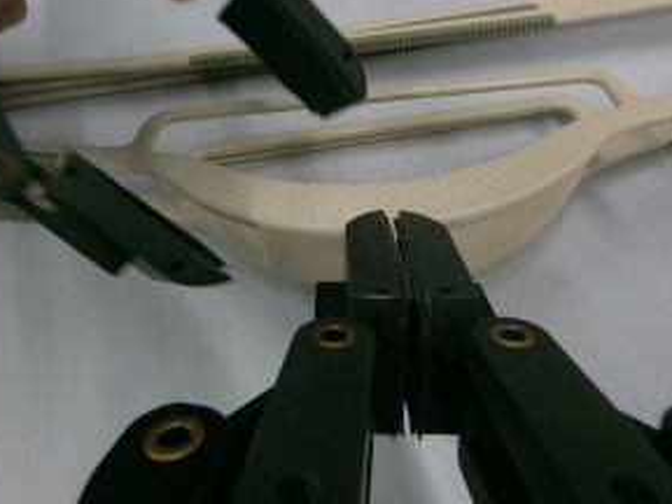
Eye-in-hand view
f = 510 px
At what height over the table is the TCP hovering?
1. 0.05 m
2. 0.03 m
1.
